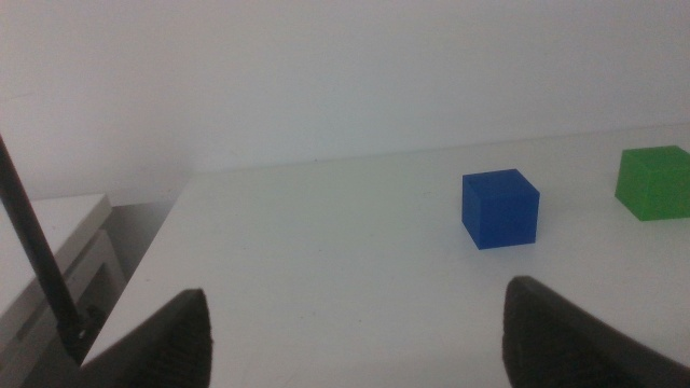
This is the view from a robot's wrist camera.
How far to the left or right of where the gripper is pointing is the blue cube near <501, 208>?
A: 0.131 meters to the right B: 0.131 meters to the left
A
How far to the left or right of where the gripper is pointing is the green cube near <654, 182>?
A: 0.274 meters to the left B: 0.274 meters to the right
B
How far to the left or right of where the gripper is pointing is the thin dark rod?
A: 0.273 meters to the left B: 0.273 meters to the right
A
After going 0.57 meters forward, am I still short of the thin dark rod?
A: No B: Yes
A
